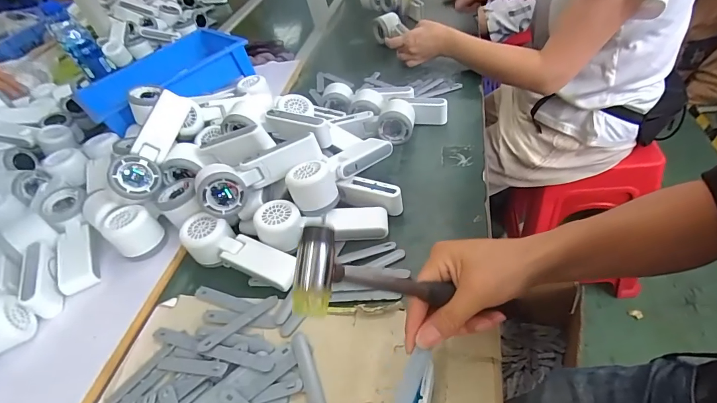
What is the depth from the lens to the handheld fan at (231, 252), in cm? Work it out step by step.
Edge pixels: (179, 230), (294, 271)
True size across the line of sight ≈ 15.6 cm
Apparent size = sqrt((294 - 179)^2 + (271 - 230)^2) = 122 px
Focal length ≈ 380 px
Depth = focal length * true size / apparent size = 380 * 15.6 / 122 = 48.6 cm
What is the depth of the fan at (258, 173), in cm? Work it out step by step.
Edge pixels: (198, 198), (323, 156)
True size across the line of sight ≈ 17.9 cm
Apparent size = sqrt((323 - 198)^2 + (198 - 156)^2) = 132 px
Depth = focal length * true size / apparent size = 380 * 17.9 / 132 = 51.5 cm
